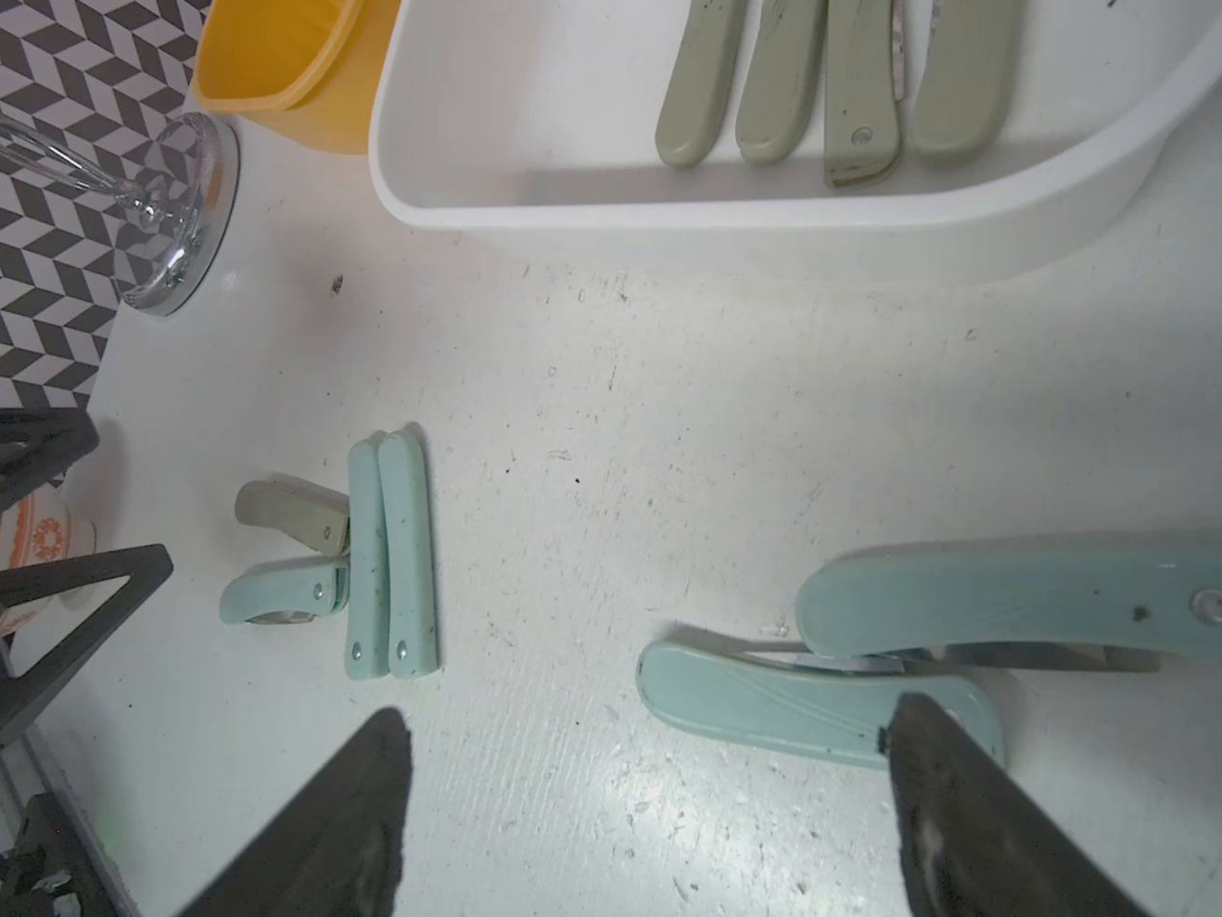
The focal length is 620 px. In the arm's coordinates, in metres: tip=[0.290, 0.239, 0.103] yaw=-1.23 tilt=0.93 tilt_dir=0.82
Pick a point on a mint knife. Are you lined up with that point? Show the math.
Mint knife: at (783, 702)
Spot straight below the gripper: (794, 684)
Gap right in the picture ≈ -0.003 m
Gap up in the picture ≈ -0.004 m
Picture right, in the arm's axes = (cos(yaw), sin(yaw)) = (cos(-1.23), sin(-1.23)) = (0.334, -0.942)
Picture up, in the arm's axes = (-sin(yaw), cos(yaw)) = (0.942, 0.334)
Move = gap right × picture right + gap up × picture up = -0.003 × (0.334, -0.942) + (-0.004) × (0.942, 0.334) = (-0.005, 0.001) m
New position = tip + move = (0.290, 0.239) + (-0.005, 0.001) = (0.285, 0.240) m
Distance to move = √((-0.005)² + 0.001²) = 0.005 m
Lined up (within 0.02 m)? 0.005 < 0.02, so yes
